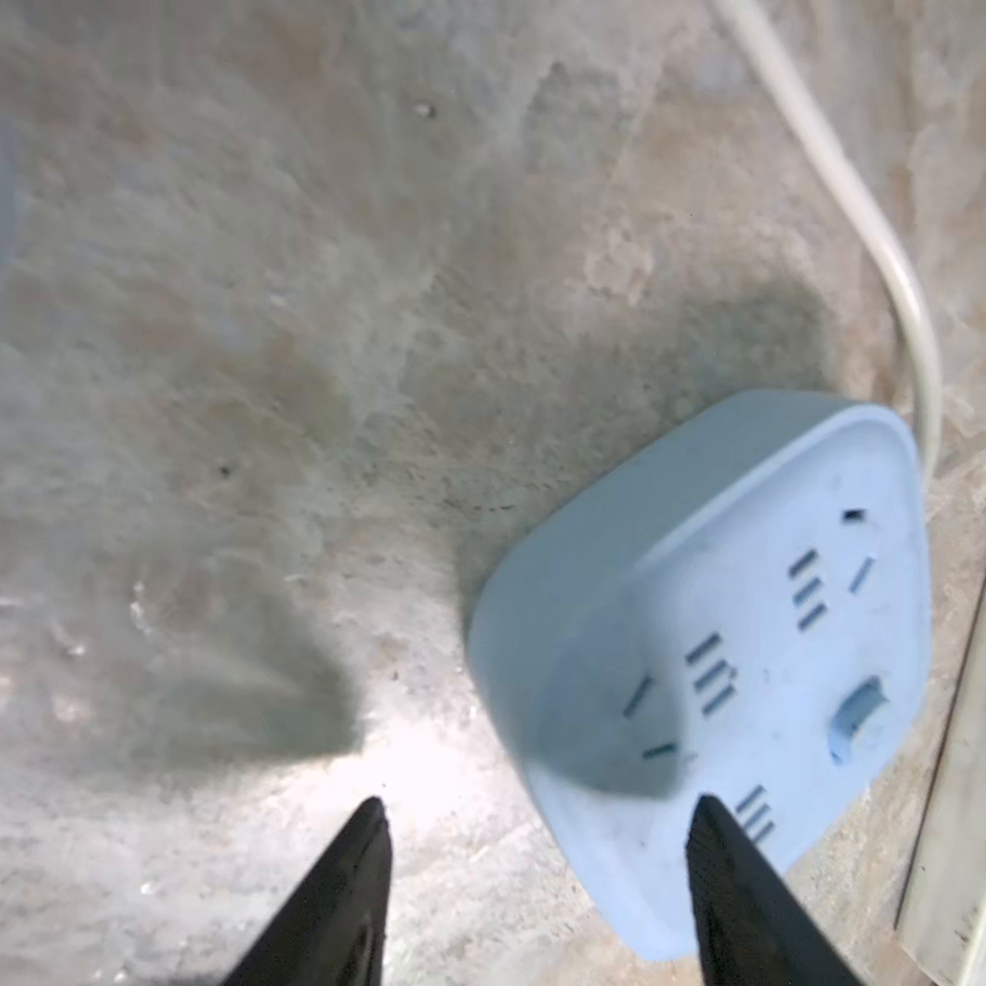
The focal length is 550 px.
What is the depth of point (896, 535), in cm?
11.4
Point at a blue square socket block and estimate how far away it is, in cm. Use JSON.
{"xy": [700, 638], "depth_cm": 9.3}
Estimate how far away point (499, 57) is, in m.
0.083
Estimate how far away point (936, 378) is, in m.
0.142
